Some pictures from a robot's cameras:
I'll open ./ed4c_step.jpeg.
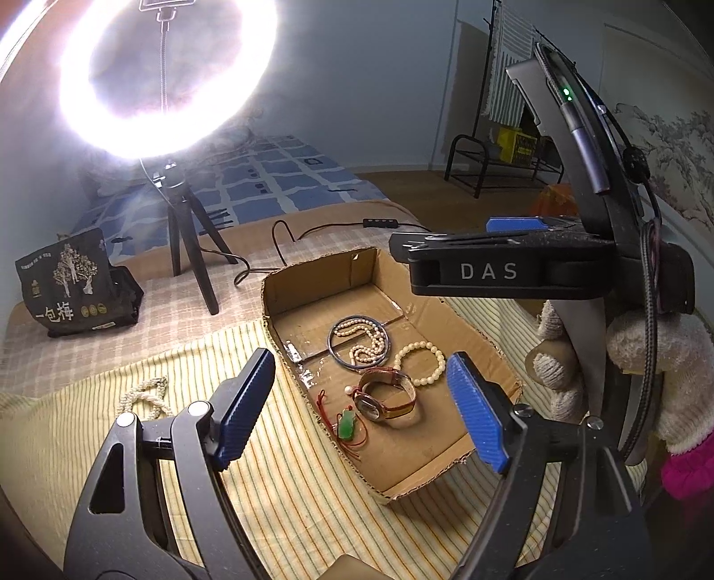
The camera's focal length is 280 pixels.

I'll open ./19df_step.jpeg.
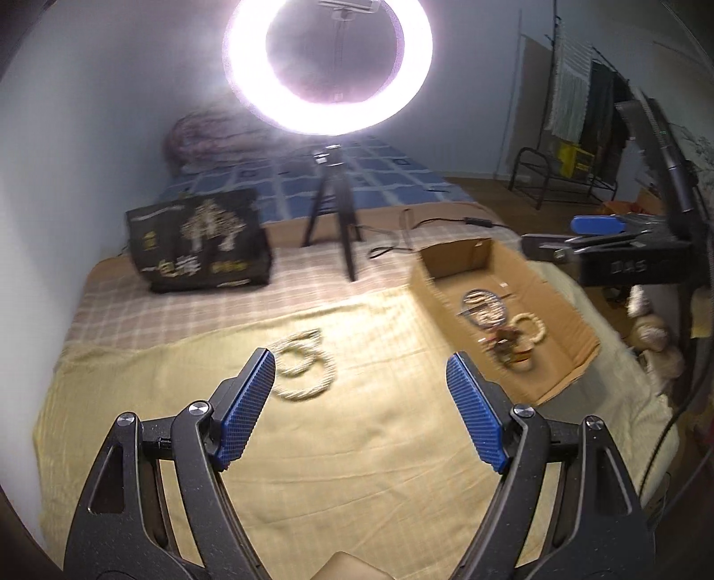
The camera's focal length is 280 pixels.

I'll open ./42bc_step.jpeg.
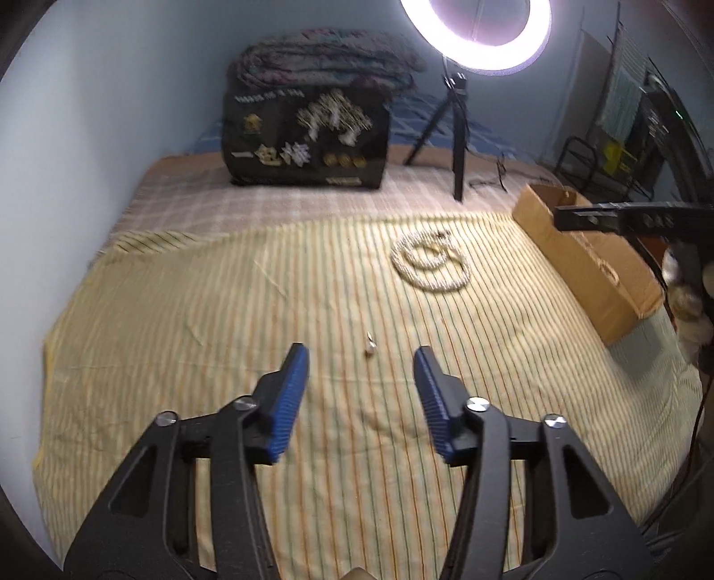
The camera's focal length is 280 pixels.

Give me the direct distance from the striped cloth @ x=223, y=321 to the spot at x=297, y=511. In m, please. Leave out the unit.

0.161

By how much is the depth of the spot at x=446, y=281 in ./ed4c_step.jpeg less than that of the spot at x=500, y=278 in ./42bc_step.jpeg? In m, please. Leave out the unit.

0.187

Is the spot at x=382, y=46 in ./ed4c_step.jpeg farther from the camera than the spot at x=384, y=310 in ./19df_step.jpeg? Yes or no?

yes

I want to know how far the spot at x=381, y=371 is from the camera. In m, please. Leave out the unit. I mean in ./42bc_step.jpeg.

0.204

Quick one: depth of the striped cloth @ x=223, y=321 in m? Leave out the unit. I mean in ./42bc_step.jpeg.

0.214

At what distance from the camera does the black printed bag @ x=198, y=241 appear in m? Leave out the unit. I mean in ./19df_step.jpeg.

0.350

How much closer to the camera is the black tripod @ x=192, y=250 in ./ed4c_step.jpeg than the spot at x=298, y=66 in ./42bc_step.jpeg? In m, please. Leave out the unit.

0.475

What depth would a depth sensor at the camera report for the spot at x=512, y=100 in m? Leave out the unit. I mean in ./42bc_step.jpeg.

1.403

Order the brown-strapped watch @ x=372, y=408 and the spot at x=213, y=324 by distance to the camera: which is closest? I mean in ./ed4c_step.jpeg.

brown-strapped watch @ x=372, y=408

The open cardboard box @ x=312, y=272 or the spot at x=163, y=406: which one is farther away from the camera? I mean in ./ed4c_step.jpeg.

open cardboard box @ x=312, y=272

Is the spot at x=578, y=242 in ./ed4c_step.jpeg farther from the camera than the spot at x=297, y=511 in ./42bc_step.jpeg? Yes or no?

no

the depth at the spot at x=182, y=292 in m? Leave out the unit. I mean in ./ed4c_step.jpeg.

0.360

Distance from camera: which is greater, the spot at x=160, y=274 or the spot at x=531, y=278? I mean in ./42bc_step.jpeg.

spot at x=531, y=278

